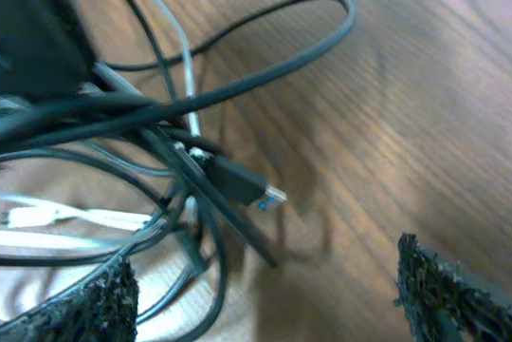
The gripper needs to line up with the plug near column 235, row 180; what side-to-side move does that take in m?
Left by 0.008 meters
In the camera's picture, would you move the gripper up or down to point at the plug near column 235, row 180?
Up
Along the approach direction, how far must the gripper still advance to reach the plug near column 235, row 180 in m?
Approximately 0.038 meters
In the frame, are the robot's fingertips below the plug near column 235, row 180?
Yes
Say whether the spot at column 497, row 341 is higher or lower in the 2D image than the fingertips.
Lower
